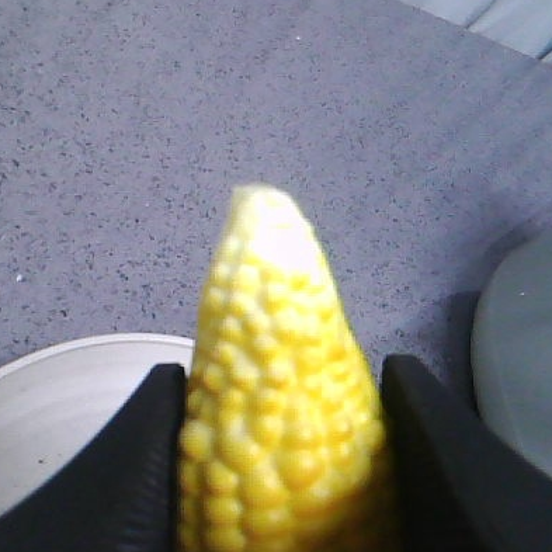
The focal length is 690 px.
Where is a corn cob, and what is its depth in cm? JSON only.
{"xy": [285, 469], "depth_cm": 9.0}
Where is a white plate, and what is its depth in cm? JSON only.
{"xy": [7, 431], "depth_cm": 21.7}
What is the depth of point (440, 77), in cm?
58.9
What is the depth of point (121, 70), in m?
0.368
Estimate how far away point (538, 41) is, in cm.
74.2
